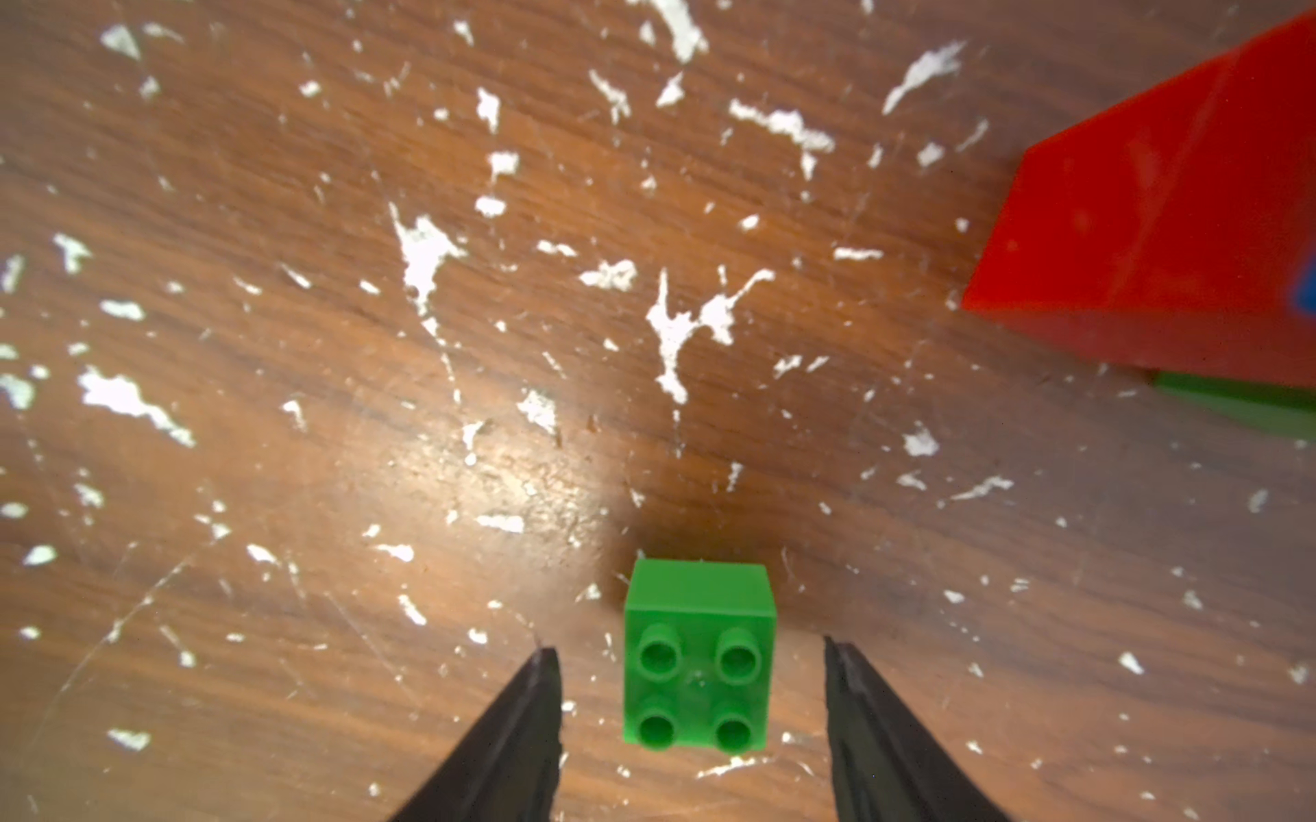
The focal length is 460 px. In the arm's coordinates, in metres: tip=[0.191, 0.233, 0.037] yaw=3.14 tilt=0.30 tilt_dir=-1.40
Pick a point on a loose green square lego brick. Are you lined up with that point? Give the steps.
Loose green square lego brick: at (698, 655)
Where the gripper would land: (684, 676)
Gap right in the image ≈ 0.003 m
Gap up in the image ≈ 0.004 m
Image right, in the arm's axes = (cos(yaw), sin(yaw)) = (cos(3.14), sin(3.14)) = (-1.000, 0.002)
Image up, in the arm's axes = (-sin(yaw), cos(yaw)) = (-0.002, -1.000)
Move = gap right * image right + gap up * image up = 0.003 * (-1.000, 0.002) + 0.004 * (-0.002, -1.000) = (-0.003, -0.004) m
Goal = tip + move = (0.191, 0.233) + (-0.003, -0.004) = (0.188, 0.229) m
Distance to move = sqrt((-0.003)^2 + (-0.004)^2) = 0.005 m
Lined up (within 0.02 m)? 0.005 < 0.02, so yes
